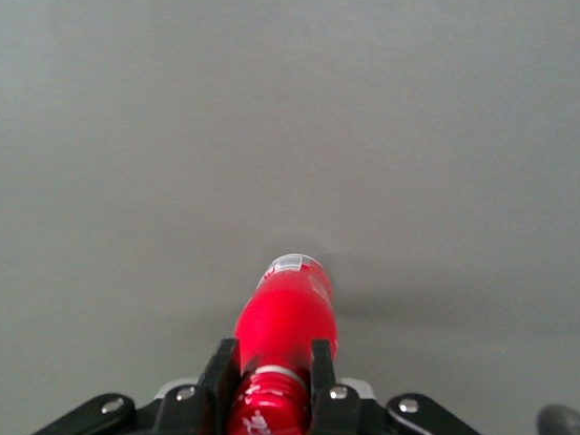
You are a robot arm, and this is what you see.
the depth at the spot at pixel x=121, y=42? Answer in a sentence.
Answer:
The spot at pixel x=121, y=42 sits about 12.4 in away.
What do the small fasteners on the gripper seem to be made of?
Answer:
They seem to be made of shiny metal.
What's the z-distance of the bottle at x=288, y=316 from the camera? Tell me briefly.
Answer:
6.8 in, roughly.
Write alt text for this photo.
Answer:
A black robotic gripper holds a red bottle against a plain grey background.
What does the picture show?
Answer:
A red bottle with white markings is held between two black gripper fingers, with a plain grey surface behind it.
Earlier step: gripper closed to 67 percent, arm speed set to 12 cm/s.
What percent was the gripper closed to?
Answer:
67 percent
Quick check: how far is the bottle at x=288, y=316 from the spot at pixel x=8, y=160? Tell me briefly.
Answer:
Around 12.1 in.
